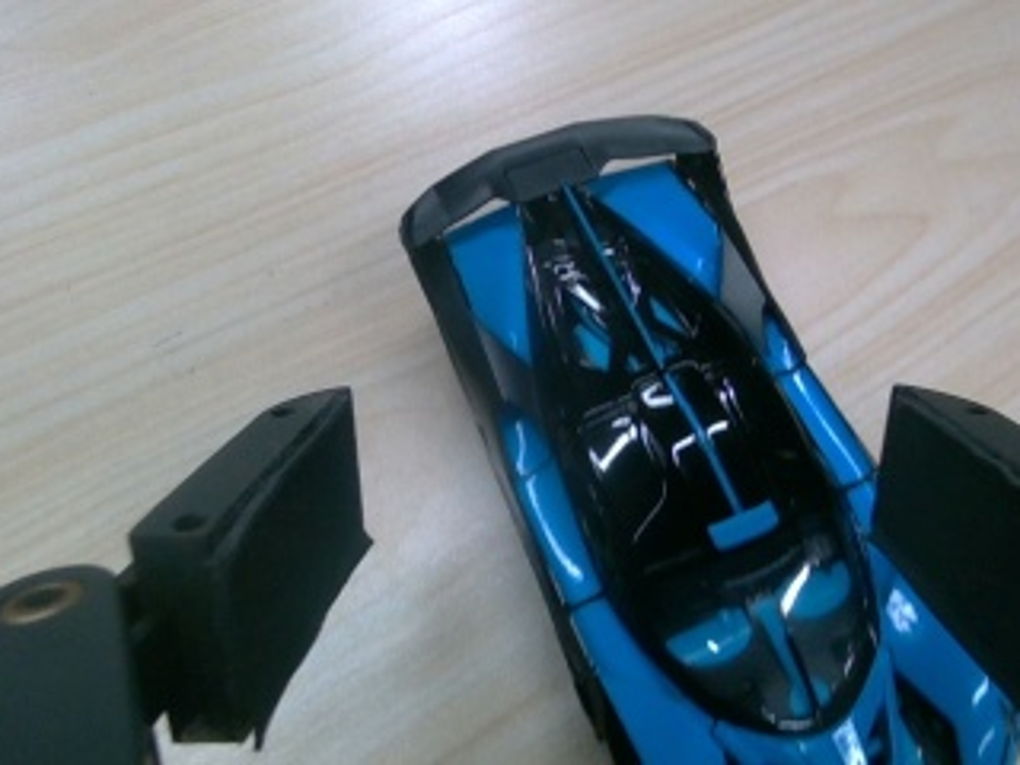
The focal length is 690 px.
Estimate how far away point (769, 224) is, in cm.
17.6
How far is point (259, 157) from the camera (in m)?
0.18
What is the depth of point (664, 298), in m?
0.13
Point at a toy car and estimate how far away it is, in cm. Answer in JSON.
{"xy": [760, 651], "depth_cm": 11.2}
